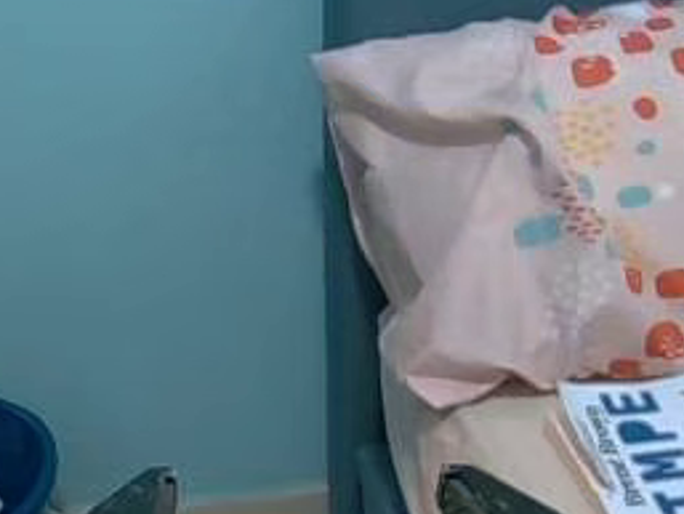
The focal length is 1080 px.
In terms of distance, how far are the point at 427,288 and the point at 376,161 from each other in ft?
0.43

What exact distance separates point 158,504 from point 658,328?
839 millimetres

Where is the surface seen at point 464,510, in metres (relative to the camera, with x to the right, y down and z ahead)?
(0.012, 0.025, 0.107)

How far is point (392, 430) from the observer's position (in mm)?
993

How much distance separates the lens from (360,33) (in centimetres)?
101.5

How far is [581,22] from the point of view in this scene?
950 mm

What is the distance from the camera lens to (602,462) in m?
0.76

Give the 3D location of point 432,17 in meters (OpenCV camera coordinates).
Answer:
(0.078, -0.214, 1.020)

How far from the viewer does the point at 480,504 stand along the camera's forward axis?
4.04 inches

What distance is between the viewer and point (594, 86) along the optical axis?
0.92m

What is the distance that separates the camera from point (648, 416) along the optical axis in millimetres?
789

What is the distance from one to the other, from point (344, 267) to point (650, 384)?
1.228 feet

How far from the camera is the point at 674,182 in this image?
908 mm

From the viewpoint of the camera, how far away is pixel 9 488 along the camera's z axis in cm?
111.0

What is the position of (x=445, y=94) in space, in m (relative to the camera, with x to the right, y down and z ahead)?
(0.082, -0.130, 0.916)
